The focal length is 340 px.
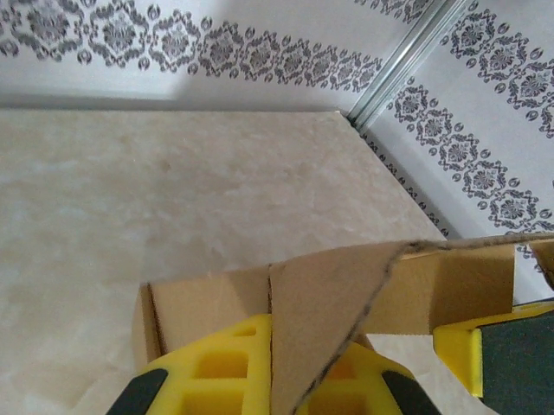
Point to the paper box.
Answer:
(329, 295)

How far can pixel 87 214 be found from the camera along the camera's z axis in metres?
0.278

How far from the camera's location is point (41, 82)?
32.7 centimetres

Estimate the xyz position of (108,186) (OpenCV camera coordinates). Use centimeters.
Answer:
(-14.5, -2.2, 30.3)

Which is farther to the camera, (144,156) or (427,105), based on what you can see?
(427,105)

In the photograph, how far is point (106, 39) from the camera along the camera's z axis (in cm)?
32.9

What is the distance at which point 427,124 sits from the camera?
23.10 inches

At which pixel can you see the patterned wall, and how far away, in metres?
(217,44), 0.397 metres

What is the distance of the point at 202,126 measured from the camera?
41.4 cm

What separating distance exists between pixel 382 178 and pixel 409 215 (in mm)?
73

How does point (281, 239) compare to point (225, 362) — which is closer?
point (225, 362)

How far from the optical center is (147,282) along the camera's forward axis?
26.6 centimetres

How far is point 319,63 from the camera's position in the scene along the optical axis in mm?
511

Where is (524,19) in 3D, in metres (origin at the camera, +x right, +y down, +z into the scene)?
(0.348, -0.263, 0.465)

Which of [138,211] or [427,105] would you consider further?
[427,105]

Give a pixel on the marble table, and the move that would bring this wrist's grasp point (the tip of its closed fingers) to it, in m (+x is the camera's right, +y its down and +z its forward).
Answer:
(174, 191), offset (-0.096, -0.053, 0.240)

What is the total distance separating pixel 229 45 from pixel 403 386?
423 mm

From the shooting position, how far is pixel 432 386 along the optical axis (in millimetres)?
328

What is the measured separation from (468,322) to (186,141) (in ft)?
1.049

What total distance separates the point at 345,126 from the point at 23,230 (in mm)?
491
